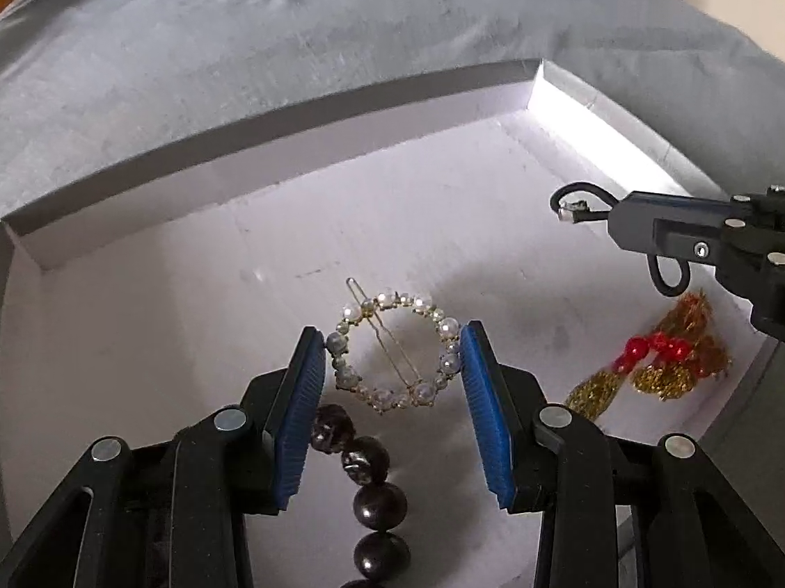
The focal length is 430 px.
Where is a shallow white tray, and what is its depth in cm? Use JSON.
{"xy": [168, 279], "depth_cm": 15.3}
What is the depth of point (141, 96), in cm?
25.8
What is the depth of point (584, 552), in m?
0.044
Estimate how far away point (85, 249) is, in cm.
15.4
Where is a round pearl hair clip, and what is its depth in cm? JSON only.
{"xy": [419, 393], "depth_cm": 11.9}
